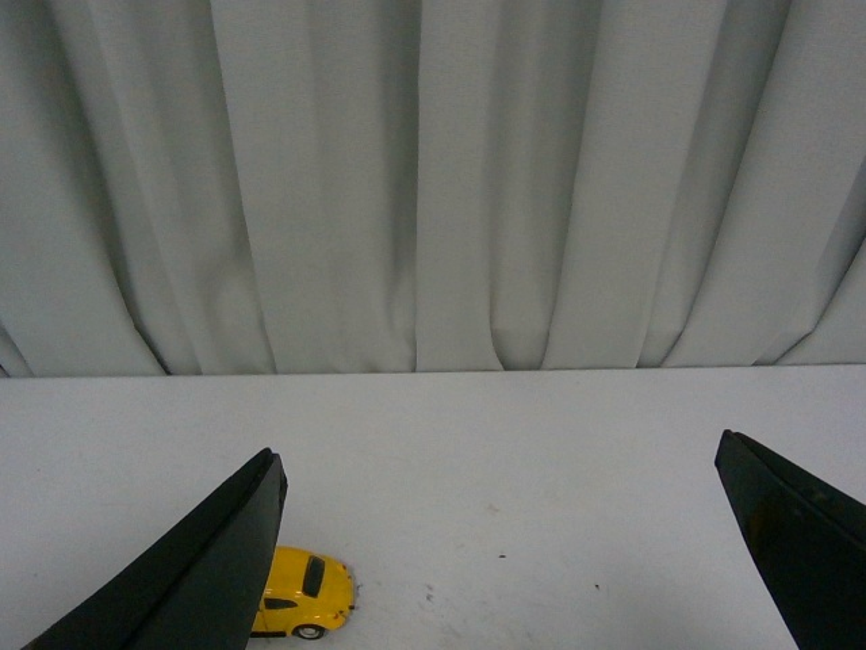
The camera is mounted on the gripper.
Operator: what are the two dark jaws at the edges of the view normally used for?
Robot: gripping and picking things up
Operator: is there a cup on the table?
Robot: no, there isn't
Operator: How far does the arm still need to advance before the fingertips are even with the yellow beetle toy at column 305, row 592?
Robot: 4.9 inches.
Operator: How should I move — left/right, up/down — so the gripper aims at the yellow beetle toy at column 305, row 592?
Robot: Left by 3.4 inches; down by 9.0 inches.
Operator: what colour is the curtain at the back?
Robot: light grey
